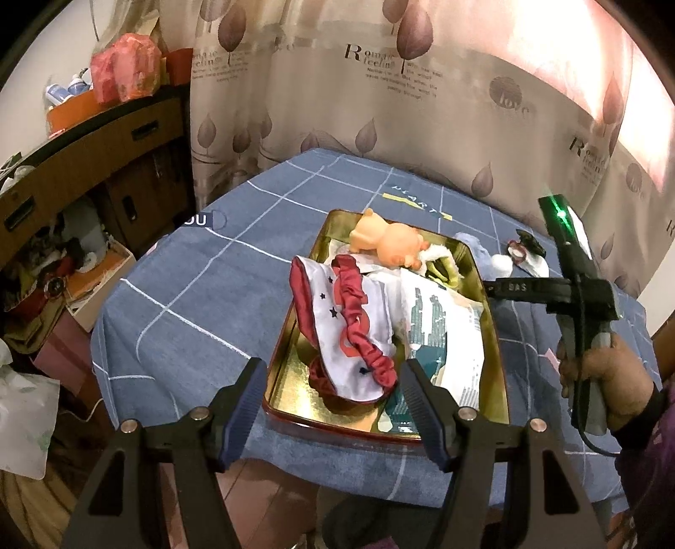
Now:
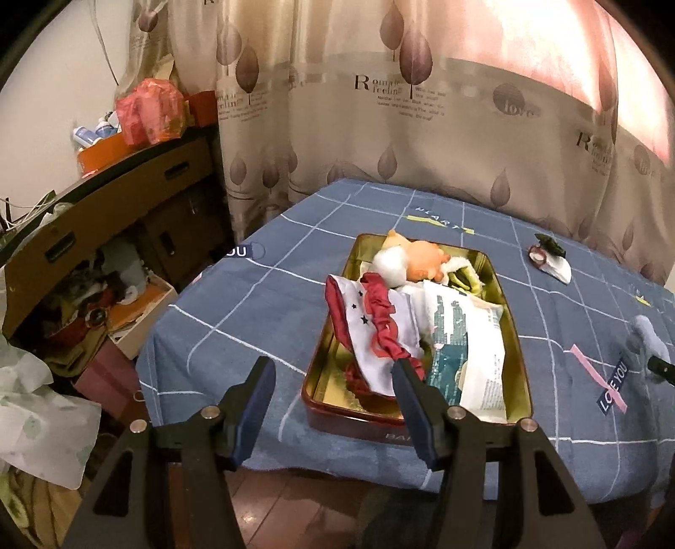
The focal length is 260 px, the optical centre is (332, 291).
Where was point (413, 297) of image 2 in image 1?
[388, 286]
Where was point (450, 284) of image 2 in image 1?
[428, 274]
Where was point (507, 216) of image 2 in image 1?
[487, 207]
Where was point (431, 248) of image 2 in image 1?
[410, 233]
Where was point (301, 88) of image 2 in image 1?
[287, 52]
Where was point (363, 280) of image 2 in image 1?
[334, 263]
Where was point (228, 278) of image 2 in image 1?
[185, 250]
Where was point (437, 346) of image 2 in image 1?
[413, 347]
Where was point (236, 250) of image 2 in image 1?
[196, 218]
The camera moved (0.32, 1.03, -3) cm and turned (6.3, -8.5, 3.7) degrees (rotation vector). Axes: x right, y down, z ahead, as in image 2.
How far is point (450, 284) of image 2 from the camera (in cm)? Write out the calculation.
In image 1: (428, 274)
Lens distortion: too large to triangulate
Depth ≈ 28.1 cm
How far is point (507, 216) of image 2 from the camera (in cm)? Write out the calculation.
In image 1: (487, 207)
Lens distortion: too large to triangulate
Depth ≈ 49.7 cm
